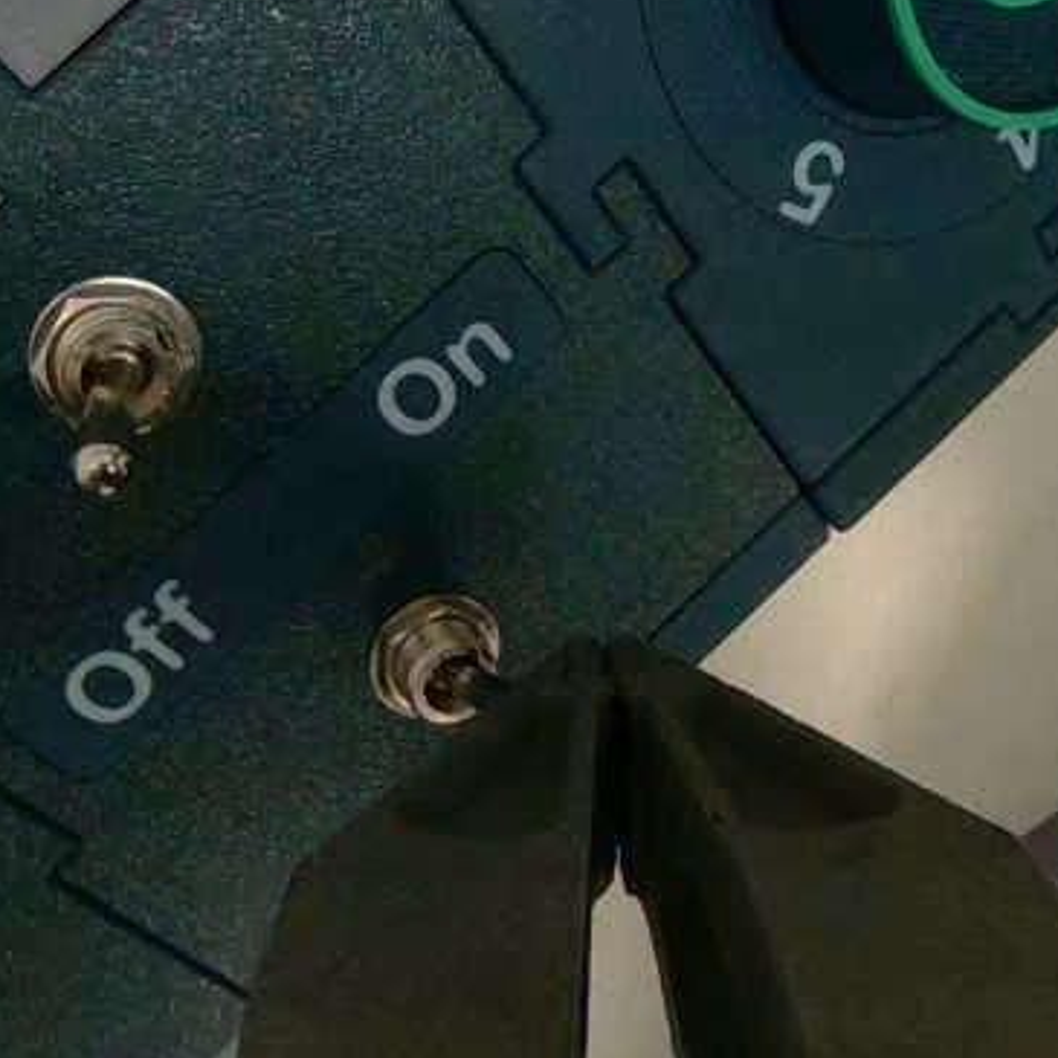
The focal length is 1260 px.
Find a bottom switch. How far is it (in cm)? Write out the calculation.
Pixel: (439, 659)
Opposite edges: (434, 595), (434, 726)
Size in pixels = 726 - 595 = 131 px
Real size ~ 1.6 cm
Depth = focal length * real size / size in pixels = 1260 * 1.6 / 131 = 15.4 cm
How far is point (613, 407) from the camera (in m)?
0.16
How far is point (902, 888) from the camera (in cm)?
8.0
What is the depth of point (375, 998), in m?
0.07
